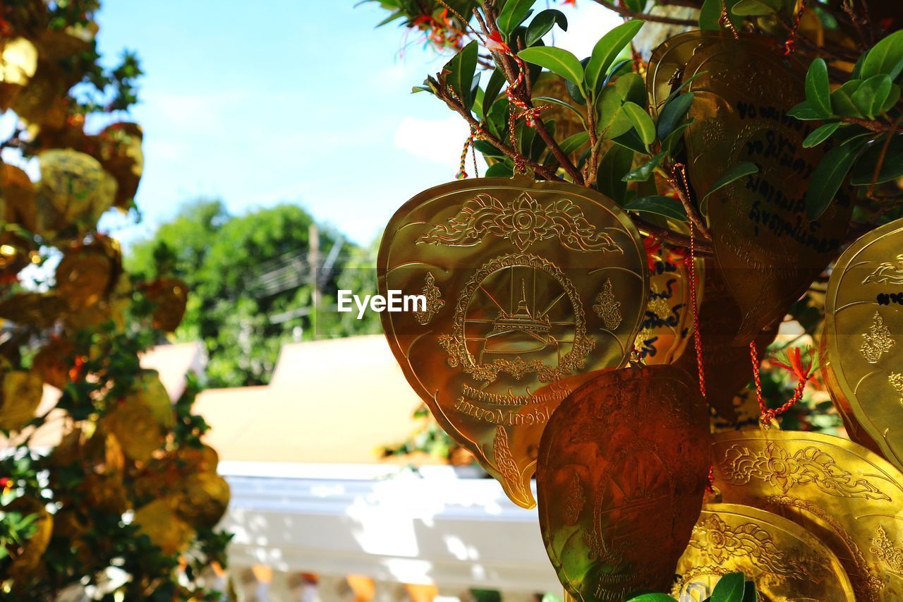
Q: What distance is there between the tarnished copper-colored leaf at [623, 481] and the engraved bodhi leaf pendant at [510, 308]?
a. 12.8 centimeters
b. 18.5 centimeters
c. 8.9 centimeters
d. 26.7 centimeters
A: c
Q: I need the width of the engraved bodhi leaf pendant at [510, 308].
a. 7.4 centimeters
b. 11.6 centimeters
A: b
